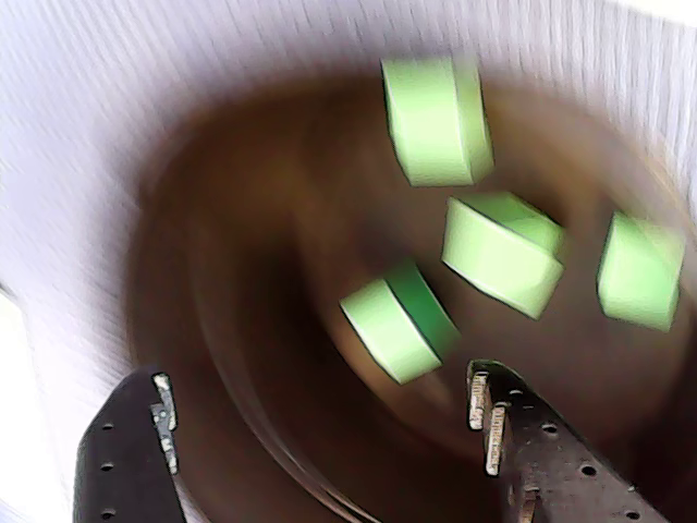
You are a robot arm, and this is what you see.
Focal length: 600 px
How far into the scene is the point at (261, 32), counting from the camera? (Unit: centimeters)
Roughly 21.9cm.
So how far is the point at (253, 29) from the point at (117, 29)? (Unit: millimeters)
Roughly 75mm.
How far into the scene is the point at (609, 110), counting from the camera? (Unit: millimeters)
Roughly 196mm.
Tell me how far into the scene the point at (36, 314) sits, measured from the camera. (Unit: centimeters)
Roughly 32.9cm.
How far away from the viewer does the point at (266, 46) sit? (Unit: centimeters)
Roughly 22.2cm.
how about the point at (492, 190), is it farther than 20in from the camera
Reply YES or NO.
NO.
